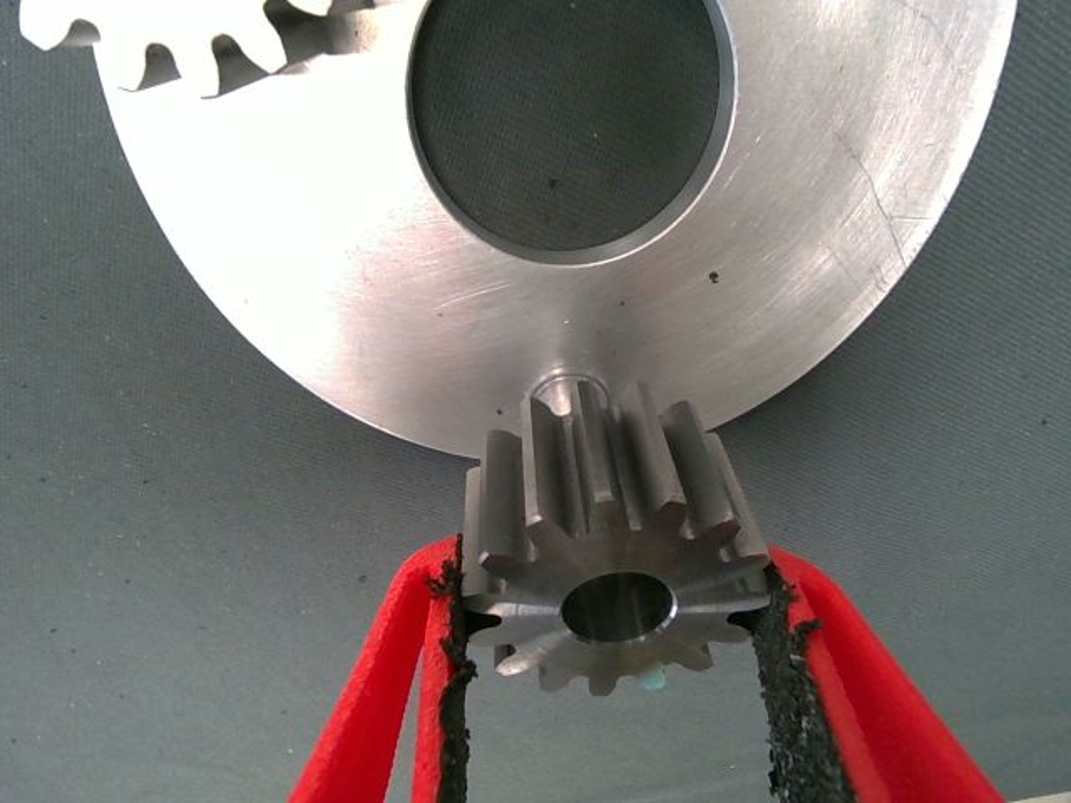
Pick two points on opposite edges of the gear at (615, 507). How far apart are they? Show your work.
Physical size ≈ 4.0 cm
Endpoints: (615, 407), (615, 681)
Size in pixels = 681 − 407 = 274 px
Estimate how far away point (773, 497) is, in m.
0.16
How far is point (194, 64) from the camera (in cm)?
8.6
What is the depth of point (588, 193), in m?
0.11
